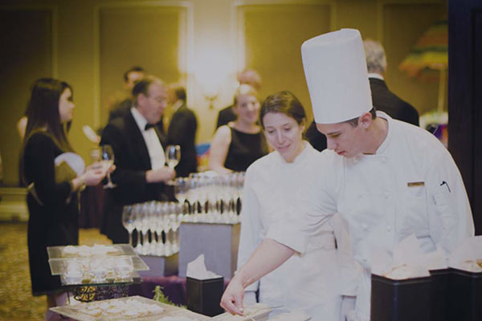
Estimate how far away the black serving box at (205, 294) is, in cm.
202.1
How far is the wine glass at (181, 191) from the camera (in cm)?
328.5
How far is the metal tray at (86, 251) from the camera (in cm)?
249.4
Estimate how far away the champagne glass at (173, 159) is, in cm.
381.2
